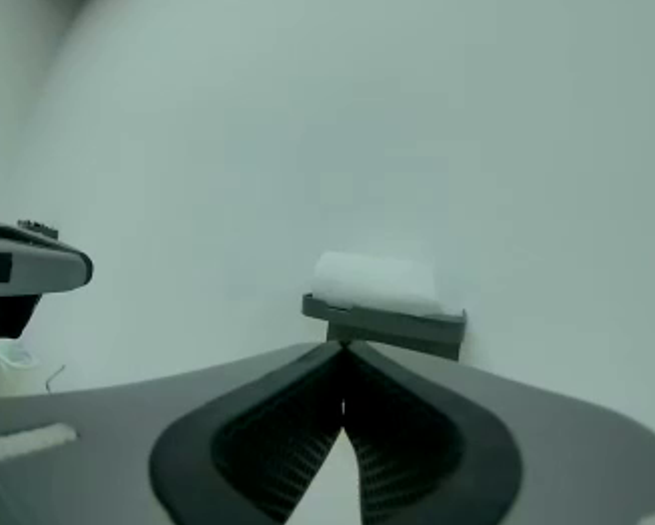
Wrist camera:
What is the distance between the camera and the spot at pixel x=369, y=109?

About 38.0 cm

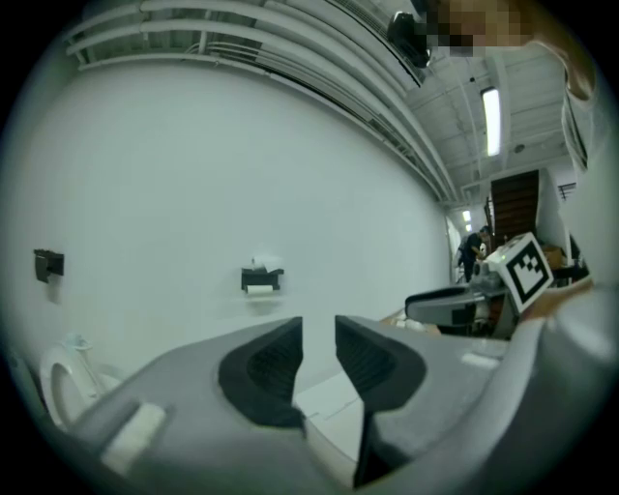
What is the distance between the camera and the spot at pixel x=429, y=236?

About 197.2 cm

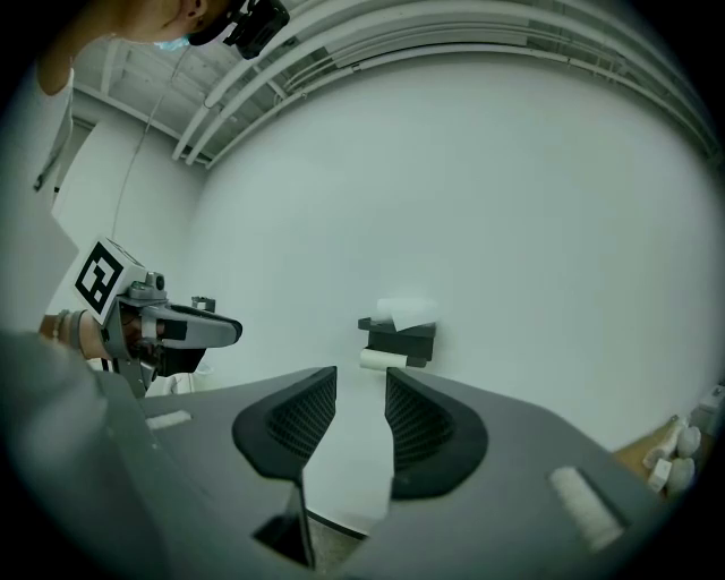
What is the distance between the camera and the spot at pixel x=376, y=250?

About 46.0 cm

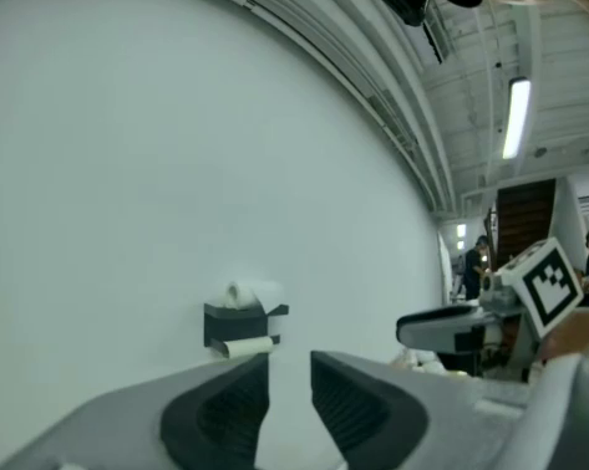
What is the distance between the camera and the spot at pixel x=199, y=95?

About 44.2 cm

